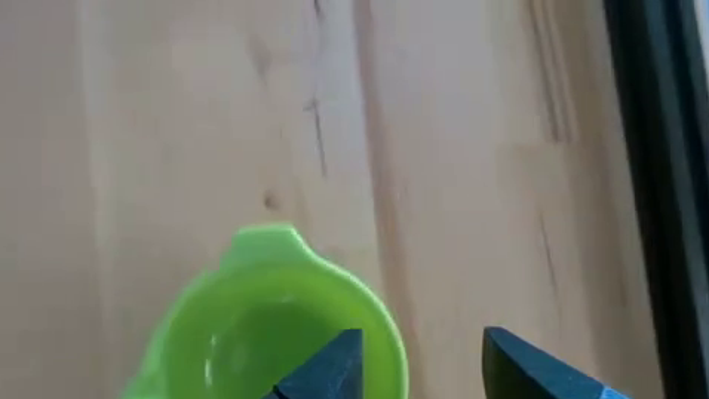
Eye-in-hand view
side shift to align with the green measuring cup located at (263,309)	left 4.4 cm
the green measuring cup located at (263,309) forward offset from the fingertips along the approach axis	2.5 cm
